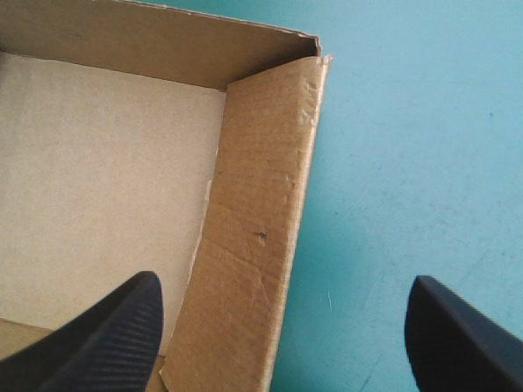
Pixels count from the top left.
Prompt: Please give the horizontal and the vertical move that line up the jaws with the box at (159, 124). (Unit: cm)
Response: 8.0 cm left, 1.3 cm up

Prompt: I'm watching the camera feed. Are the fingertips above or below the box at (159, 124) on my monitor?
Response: below

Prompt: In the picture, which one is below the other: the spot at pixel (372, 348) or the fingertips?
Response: the spot at pixel (372, 348)

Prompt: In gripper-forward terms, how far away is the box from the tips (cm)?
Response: 17.6 cm

